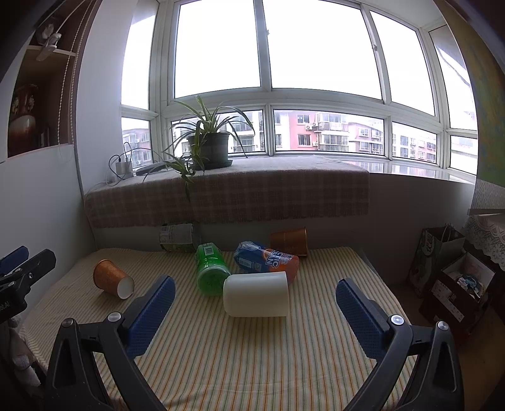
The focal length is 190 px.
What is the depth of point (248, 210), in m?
0.509
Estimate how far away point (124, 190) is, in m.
0.495
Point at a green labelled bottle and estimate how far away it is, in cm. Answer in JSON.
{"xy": [213, 271], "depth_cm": 32.6}
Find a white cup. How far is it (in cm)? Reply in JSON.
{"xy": [258, 294], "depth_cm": 26.6}
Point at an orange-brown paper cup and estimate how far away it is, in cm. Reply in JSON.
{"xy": [109, 279], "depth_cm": 29.8}
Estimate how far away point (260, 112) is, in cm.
113.0
